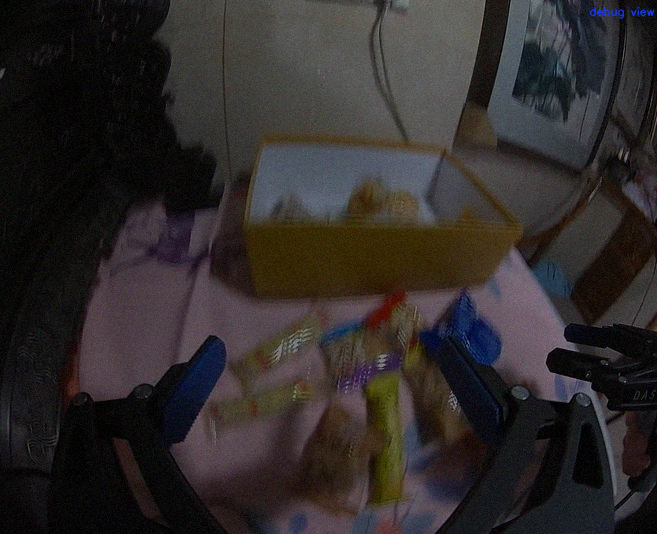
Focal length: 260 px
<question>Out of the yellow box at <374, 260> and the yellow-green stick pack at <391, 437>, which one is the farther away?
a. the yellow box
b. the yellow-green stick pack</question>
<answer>a. the yellow box</answer>
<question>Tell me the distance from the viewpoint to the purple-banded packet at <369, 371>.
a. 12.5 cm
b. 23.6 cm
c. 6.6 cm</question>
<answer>b. 23.6 cm</answer>
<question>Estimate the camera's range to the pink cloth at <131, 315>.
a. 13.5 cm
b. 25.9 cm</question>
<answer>b. 25.9 cm</answer>
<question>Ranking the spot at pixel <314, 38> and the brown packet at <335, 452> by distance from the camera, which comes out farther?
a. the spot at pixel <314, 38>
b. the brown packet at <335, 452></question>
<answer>a. the spot at pixel <314, 38></answer>
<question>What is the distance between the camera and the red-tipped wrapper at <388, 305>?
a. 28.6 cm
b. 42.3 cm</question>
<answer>a. 28.6 cm</answer>
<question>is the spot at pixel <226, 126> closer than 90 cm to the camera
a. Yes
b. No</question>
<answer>a. Yes</answer>
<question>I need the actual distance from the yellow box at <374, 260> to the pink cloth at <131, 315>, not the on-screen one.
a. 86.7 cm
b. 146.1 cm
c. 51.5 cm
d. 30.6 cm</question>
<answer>d. 30.6 cm</answer>
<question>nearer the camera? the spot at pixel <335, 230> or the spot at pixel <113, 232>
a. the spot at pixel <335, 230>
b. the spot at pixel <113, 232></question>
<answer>a. the spot at pixel <335, 230></answer>
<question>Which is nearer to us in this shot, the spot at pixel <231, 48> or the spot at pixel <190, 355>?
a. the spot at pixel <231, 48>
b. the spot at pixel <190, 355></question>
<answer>b. the spot at pixel <190, 355></answer>
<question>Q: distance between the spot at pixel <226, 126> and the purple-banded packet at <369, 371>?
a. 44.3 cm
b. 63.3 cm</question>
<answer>a. 44.3 cm</answer>
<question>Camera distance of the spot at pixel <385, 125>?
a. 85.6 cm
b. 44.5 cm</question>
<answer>b. 44.5 cm</answer>
